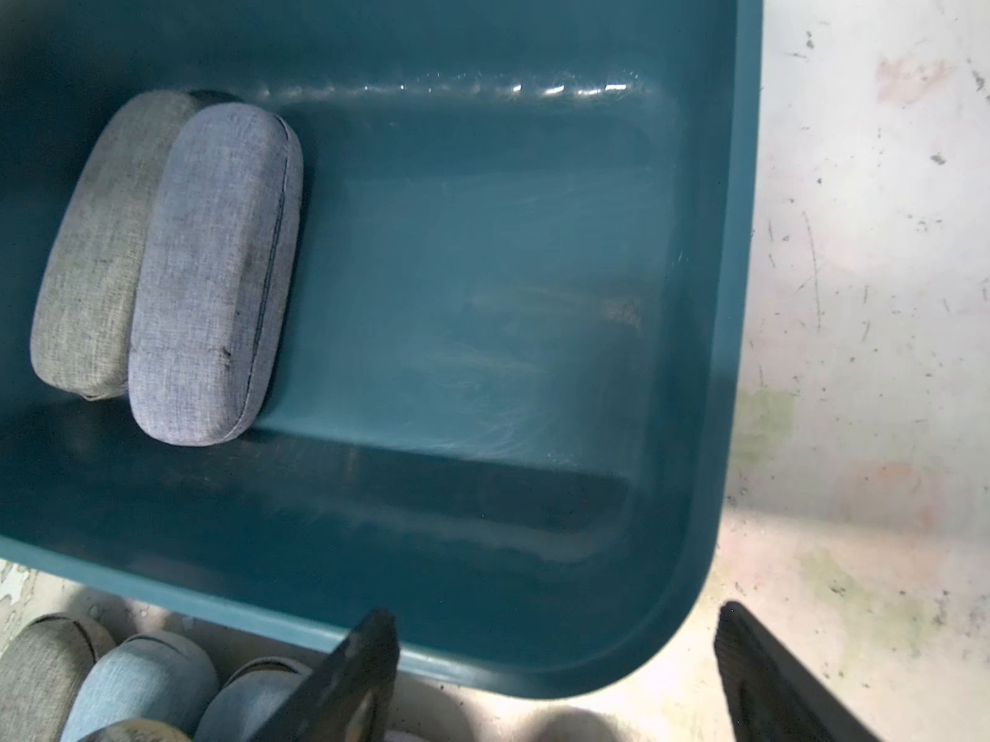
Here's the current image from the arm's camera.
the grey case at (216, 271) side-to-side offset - 150 mm to the left.
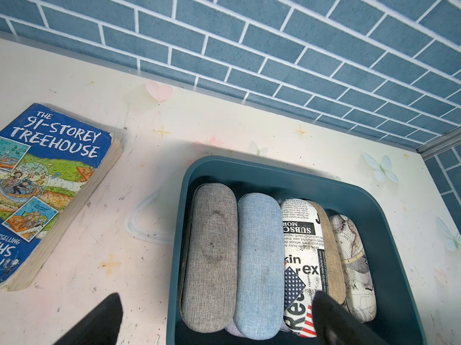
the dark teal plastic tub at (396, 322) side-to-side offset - 262 mm to the right.
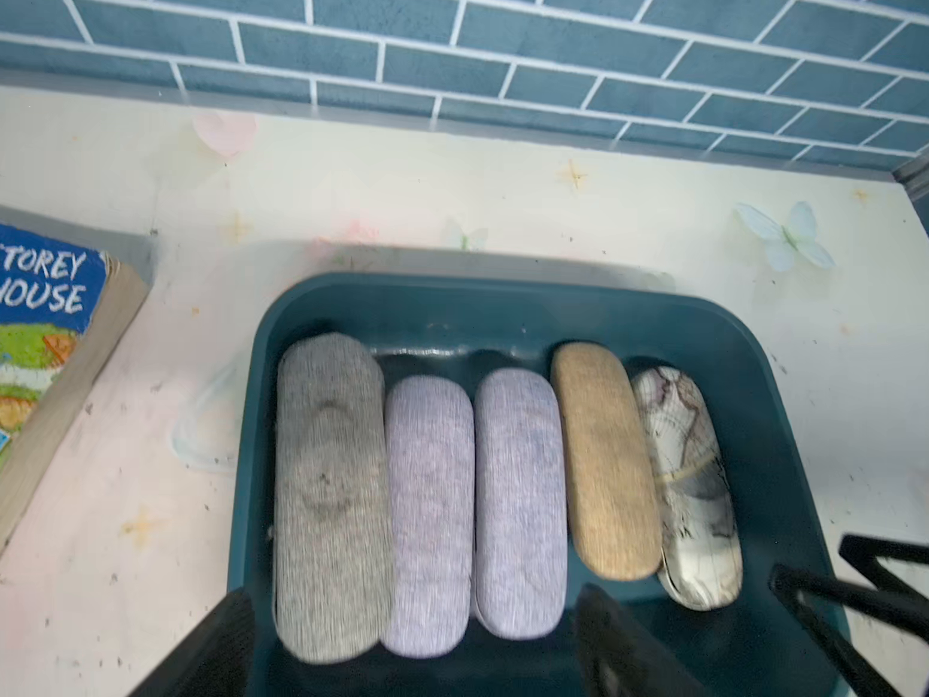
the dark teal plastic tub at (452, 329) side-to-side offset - 29 mm to the right.
